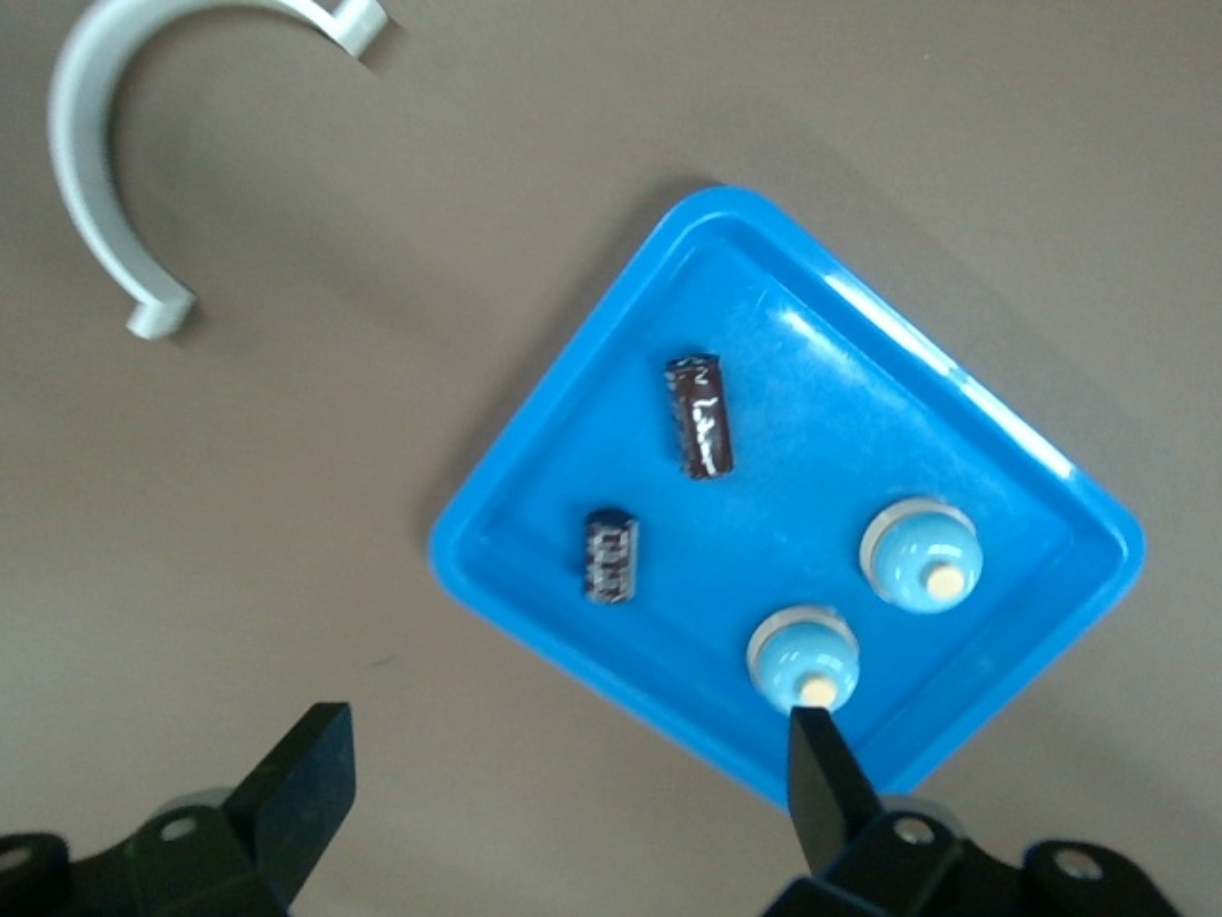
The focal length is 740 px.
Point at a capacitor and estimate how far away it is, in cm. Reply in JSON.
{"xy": [694, 377], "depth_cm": 37.1}
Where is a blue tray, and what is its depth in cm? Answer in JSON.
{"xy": [854, 419], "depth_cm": 40.7}
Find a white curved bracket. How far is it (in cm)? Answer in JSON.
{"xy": [111, 29], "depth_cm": 32.8}
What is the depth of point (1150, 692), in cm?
47.0
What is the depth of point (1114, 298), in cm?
39.0
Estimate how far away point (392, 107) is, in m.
0.357
